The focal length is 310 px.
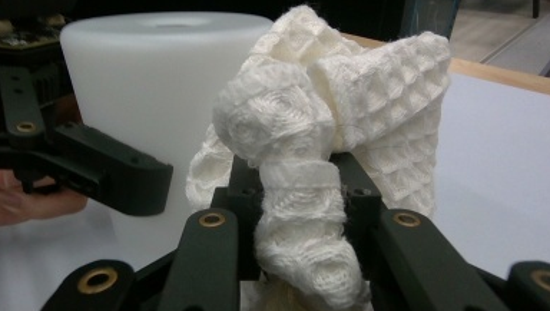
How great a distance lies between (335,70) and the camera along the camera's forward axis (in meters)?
0.088

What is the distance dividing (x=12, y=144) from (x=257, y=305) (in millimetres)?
92

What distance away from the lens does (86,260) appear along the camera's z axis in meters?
0.213

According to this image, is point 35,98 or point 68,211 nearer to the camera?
point 35,98

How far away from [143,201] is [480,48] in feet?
8.200

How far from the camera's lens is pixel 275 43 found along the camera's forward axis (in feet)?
0.350

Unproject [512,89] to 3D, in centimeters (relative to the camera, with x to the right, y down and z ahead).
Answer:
(26.1, -7.3, 34.8)

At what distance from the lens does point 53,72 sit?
0.135 m

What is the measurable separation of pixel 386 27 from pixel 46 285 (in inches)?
58.16

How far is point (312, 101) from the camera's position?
0.076 meters

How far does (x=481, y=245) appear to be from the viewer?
20.1 cm

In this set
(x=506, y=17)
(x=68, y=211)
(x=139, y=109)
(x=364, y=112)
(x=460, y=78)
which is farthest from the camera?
(x=506, y=17)

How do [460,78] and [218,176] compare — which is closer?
[218,176]

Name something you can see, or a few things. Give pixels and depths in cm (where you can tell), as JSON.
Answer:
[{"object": "cup", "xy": [149, 69]}, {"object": "cloth", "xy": [321, 112], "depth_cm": 7.5}]

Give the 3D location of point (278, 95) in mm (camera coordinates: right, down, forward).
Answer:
(1, -14, 73)

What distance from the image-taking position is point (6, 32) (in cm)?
12.5

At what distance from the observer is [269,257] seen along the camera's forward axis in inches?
2.85

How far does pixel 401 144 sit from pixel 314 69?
0.043 metres
